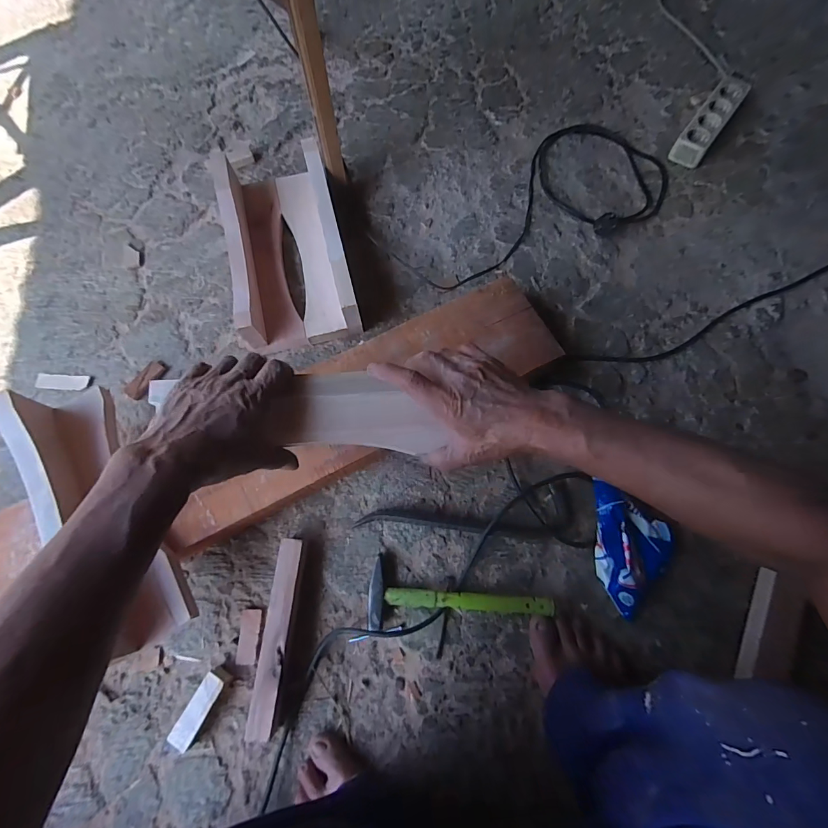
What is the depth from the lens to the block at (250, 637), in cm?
52.1
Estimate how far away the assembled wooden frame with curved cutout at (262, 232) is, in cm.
65.4
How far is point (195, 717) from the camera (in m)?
0.475
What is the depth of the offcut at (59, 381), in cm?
62.2
